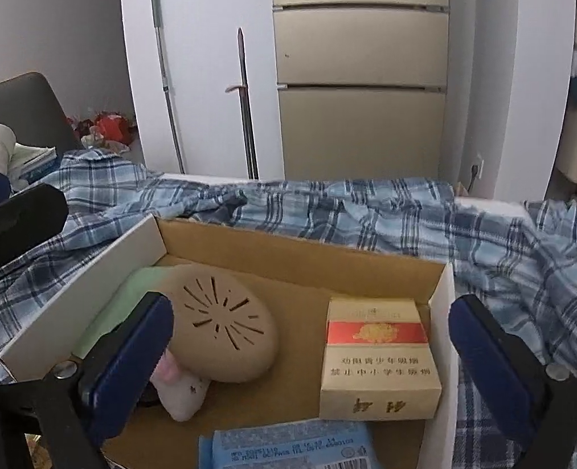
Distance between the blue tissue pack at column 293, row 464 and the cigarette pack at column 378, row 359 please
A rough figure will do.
67 mm

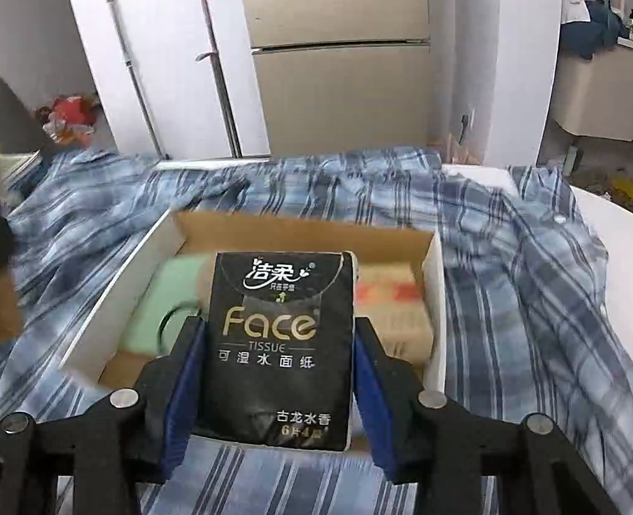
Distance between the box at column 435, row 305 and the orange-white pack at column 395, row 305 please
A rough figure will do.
29 mm

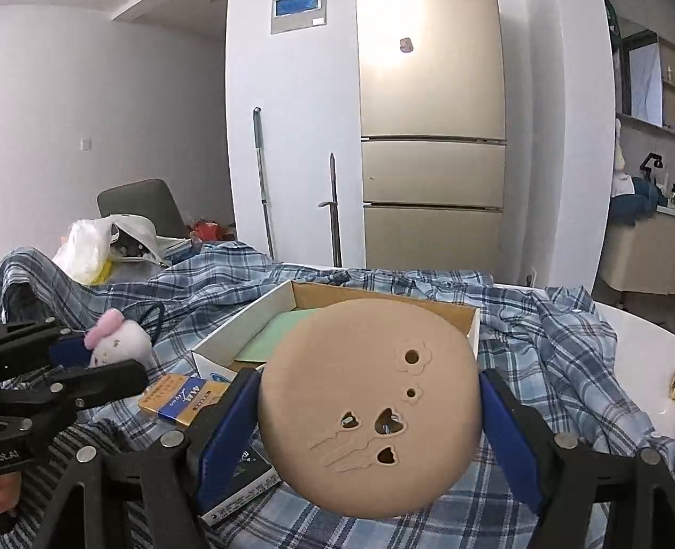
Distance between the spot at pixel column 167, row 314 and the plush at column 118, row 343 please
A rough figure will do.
292 mm

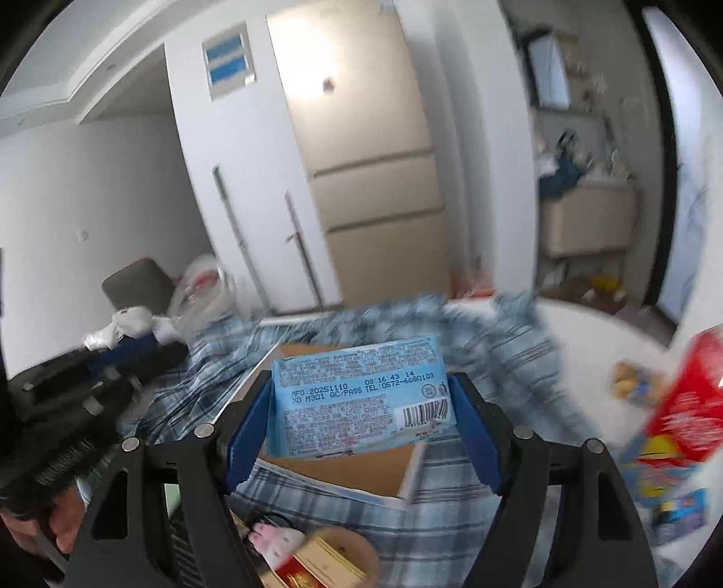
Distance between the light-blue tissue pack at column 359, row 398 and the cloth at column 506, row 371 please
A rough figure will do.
247 mm

